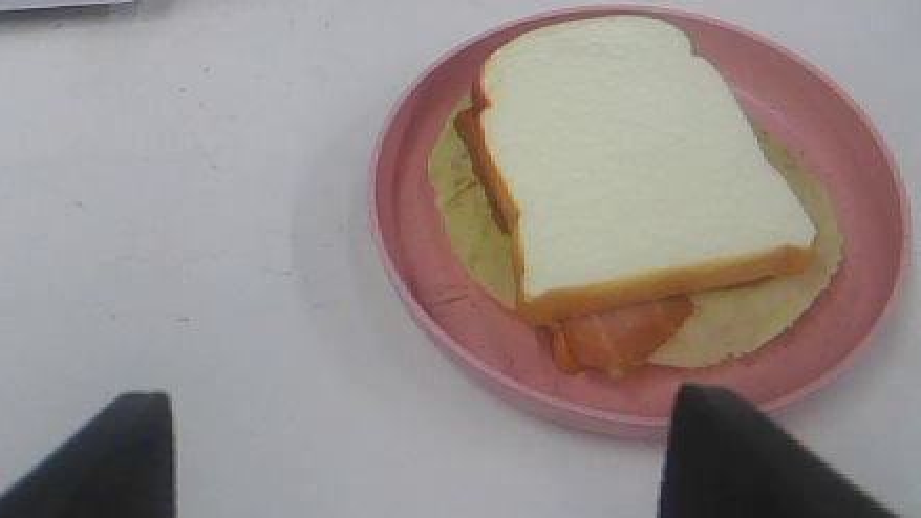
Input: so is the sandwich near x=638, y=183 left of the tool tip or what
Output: No.
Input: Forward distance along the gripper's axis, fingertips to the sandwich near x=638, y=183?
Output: Depth-wise, along the approach, the sandwich near x=638, y=183 lies in front of the fingers by 25.9 centimeters.
